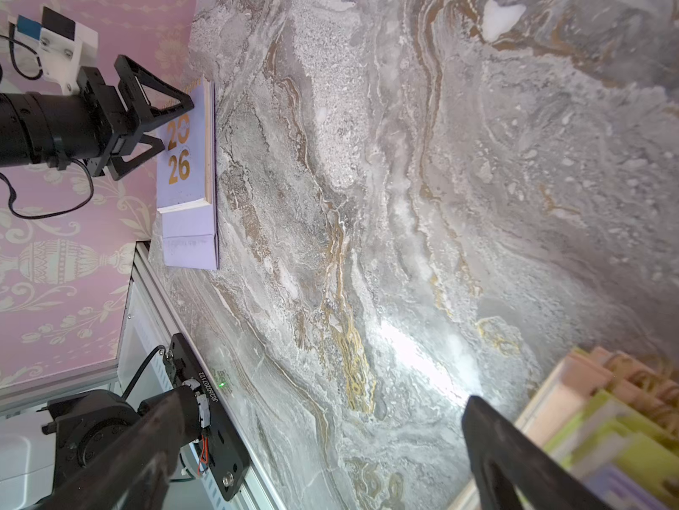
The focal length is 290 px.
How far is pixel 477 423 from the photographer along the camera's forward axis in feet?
0.295

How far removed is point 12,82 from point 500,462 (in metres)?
0.543

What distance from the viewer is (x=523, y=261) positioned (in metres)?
0.158

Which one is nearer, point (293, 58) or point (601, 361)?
point (601, 361)

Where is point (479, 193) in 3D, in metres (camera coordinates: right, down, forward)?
(0.079, -0.033, 0.169)

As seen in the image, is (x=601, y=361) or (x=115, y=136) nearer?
(x=601, y=361)

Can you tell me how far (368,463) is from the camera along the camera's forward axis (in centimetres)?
21.8

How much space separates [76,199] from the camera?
40.6 cm

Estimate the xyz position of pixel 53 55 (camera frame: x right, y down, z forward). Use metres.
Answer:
(-0.291, -0.189, 0.263)

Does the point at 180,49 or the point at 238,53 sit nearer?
the point at 238,53

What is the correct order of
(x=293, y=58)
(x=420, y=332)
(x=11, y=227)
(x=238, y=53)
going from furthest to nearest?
(x=11, y=227), (x=238, y=53), (x=293, y=58), (x=420, y=332)

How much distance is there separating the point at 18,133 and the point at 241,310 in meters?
0.242

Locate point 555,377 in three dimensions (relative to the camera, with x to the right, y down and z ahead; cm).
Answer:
(8.5, 4.5, 12.1)

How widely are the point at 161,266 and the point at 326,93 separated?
0.374 metres

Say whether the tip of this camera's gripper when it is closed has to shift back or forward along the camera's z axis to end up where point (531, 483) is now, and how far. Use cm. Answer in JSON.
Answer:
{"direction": "back", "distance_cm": 2.8}

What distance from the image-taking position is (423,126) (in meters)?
0.186

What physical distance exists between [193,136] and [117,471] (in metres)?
0.349

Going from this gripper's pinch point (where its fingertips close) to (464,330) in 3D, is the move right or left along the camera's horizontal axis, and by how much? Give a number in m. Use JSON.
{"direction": "right", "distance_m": 0.080}

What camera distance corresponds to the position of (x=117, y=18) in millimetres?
344

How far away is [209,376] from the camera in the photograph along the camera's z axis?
1.173 ft

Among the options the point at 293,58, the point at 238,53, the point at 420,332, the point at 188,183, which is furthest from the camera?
the point at 188,183

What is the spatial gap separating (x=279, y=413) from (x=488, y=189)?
254mm

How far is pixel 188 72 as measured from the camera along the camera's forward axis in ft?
1.198

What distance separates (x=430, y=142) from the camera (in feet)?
0.600

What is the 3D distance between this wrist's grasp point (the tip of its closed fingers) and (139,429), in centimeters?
5.3

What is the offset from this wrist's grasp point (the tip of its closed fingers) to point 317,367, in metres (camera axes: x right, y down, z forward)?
(-0.013, 0.041, 0.149)

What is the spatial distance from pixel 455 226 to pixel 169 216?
39.3 centimetres
